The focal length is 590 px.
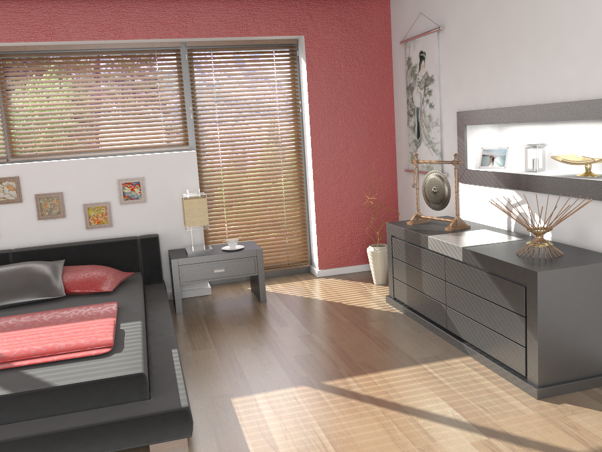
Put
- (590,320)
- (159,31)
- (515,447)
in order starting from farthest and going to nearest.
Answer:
(159,31) > (590,320) > (515,447)

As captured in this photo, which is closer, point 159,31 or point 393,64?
point 159,31

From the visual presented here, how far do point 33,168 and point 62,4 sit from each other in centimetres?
126

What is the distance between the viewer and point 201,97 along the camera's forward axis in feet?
16.3

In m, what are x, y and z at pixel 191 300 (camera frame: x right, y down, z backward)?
(-0.89, 0.61, -4.80)

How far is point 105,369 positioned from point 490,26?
3.05 meters

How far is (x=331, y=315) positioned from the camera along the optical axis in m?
4.20

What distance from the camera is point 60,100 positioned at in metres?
4.69

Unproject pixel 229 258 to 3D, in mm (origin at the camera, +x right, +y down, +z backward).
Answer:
(-546, 251, -4507)

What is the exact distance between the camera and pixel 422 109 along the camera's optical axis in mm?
4724

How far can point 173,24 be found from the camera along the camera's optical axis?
4.68 metres

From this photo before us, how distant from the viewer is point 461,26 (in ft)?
13.4

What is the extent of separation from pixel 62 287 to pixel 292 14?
9.31 feet

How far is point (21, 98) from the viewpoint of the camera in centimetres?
467

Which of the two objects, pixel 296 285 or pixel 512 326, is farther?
pixel 296 285

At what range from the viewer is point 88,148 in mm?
4859

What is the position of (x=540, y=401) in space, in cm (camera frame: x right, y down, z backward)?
(111, 81, -275)

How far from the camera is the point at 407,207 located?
17.2 ft

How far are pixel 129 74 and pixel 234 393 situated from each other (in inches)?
116

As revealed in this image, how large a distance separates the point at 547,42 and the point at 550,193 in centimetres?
84

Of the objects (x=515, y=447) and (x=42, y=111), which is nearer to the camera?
(x=515, y=447)

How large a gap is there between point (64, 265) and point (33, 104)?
1323 mm

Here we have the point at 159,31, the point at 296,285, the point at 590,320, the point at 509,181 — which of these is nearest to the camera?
the point at 590,320
